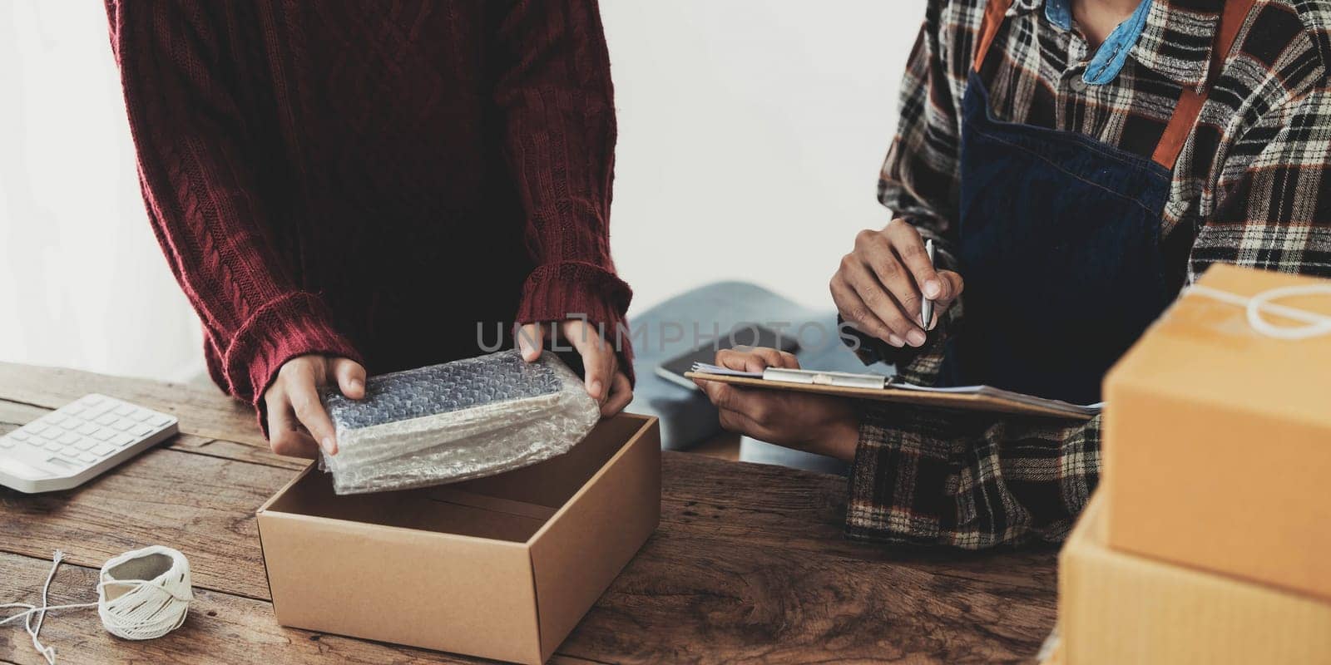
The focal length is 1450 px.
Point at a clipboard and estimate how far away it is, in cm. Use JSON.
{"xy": [900, 391], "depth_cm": 101.3}
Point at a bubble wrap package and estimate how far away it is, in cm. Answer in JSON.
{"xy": [457, 423], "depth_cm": 101.6}
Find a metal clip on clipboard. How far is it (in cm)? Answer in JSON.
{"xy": [827, 378], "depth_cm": 104.7}
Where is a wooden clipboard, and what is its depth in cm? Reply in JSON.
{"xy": [908, 396], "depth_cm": 102.0}
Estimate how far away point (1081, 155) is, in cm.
126.6
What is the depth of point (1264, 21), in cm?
114.5
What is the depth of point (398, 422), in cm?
100.6
